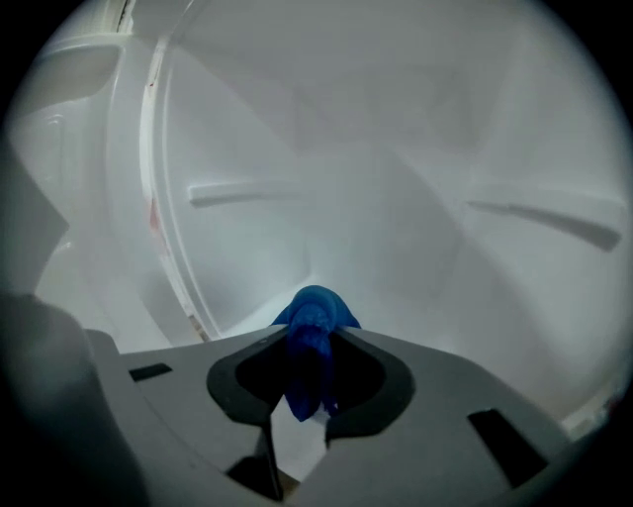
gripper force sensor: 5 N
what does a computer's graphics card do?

it processes and renders the images shown on the screen.

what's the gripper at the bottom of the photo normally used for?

it's used for grabbing and holding objects.

How long would a straight line from the spot at (372, 242) to the spot @ (416, 197) be? Round it. Tell me briefly.

That's roughly 7 cm.

depth check: the spot at (245, 157) vs the spot at (301, 232), which is farther
Tell me briefly.

the spot at (301, 232)

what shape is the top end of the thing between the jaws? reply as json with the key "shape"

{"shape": "rounded"}

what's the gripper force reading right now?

5 N

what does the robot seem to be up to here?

it seems to be moving an object with its gripper inside a white compartment.

